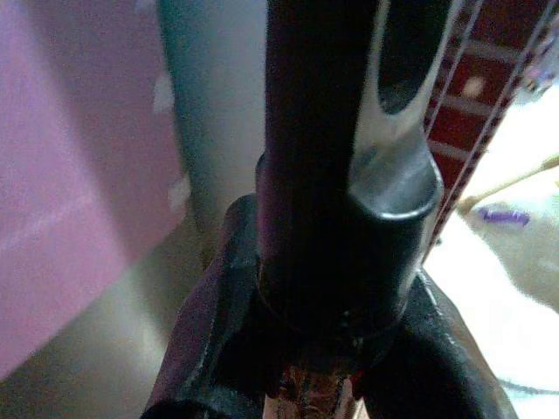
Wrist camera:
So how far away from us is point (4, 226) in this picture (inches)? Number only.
12.3

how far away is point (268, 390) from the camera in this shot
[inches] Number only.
2.6

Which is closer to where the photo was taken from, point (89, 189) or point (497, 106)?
point (497, 106)

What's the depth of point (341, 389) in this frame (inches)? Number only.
2.6

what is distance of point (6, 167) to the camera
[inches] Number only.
11.7

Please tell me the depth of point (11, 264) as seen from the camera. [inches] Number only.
13.0

